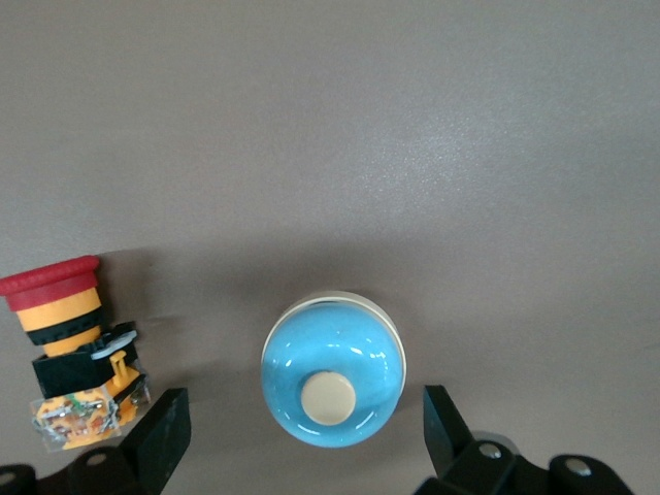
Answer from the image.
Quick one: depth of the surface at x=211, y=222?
18.3 cm
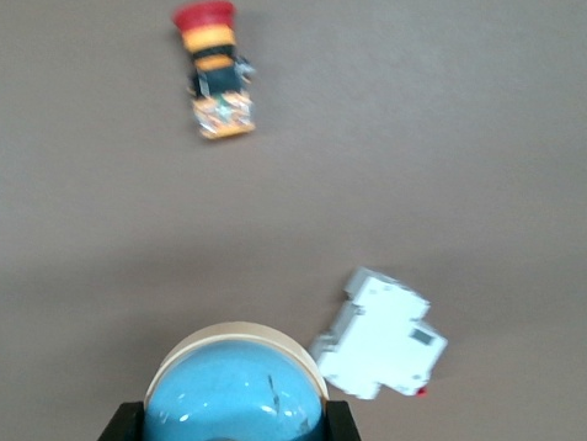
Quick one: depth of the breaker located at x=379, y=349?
30.7 cm
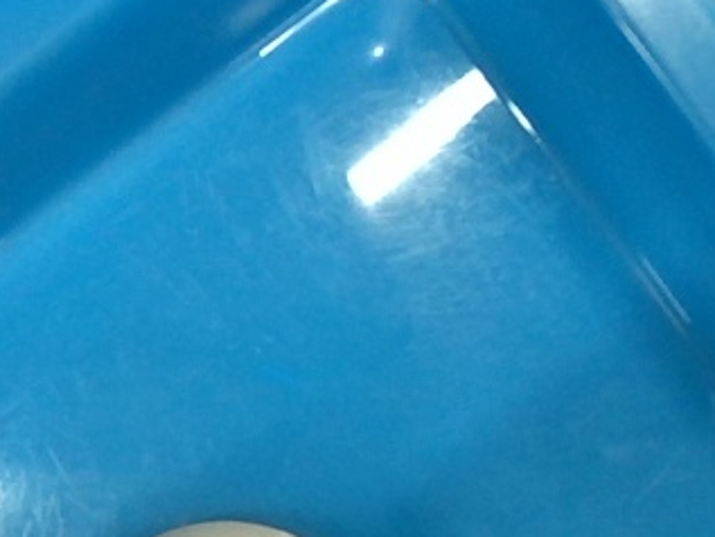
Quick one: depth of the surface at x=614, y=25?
14.5 cm
